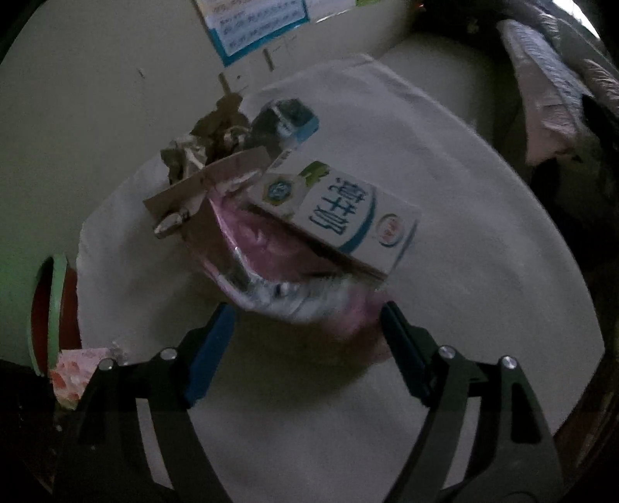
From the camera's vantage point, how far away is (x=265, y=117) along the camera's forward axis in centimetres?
19.8

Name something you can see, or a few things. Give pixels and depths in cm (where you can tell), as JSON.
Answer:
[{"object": "pink plastic wrapper", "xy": [267, 266]}, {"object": "white-and-blue milk carton", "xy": [348, 216], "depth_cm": 14.3}]

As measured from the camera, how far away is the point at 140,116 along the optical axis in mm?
366

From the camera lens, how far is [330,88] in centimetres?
25.1

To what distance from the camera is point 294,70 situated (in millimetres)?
659

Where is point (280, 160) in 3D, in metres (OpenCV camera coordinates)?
(-0.021, -0.062, 0.168)

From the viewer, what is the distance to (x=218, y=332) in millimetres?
89

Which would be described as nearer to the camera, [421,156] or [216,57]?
[421,156]

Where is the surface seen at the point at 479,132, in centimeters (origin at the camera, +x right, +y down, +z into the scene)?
(71.1, -46.3, 72.0)

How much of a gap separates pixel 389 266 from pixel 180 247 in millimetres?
182

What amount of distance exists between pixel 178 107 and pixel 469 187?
59.4cm

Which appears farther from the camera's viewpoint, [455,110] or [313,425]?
[455,110]

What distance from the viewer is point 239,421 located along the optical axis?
13.7 cm

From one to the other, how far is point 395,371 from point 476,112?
1178 mm

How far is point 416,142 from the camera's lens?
7.90 inches

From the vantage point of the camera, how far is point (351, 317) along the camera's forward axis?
118 millimetres

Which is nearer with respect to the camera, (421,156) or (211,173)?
(211,173)

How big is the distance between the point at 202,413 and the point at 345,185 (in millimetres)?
207
